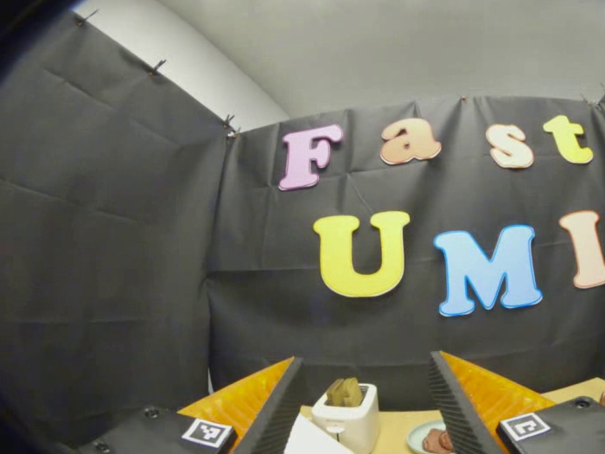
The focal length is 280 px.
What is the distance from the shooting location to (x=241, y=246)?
3.787ft

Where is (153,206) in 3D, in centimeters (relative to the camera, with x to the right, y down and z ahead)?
(-60.6, -9.8, 99.4)

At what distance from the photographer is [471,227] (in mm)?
788

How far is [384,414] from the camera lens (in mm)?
679

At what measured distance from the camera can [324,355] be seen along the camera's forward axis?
0.861 meters

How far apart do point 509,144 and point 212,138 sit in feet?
4.598

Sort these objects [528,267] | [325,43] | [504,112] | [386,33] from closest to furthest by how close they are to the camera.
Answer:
[528,267] < [504,112] < [386,33] < [325,43]

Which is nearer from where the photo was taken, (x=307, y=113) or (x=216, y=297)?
(x=216, y=297)

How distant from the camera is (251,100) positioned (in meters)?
2.625

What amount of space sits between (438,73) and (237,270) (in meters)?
2.631

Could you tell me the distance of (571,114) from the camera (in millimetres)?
713

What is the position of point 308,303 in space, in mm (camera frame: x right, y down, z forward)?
(13, 308, 943)

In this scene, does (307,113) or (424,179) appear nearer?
(424,179)

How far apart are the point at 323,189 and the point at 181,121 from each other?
0.797 meters

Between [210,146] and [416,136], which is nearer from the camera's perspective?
[416,136]

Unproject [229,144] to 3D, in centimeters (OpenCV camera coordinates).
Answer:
(-43.3, -52.5, 148.1)

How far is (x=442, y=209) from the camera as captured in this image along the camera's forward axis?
856 mm

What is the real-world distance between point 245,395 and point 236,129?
1.695 meters

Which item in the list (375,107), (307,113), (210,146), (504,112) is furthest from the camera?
(307,113)

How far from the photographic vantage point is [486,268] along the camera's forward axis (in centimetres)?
71.4

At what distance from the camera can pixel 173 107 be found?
110.0 cm

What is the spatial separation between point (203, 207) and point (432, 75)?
8.123ft

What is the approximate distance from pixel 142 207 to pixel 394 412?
4.002ft
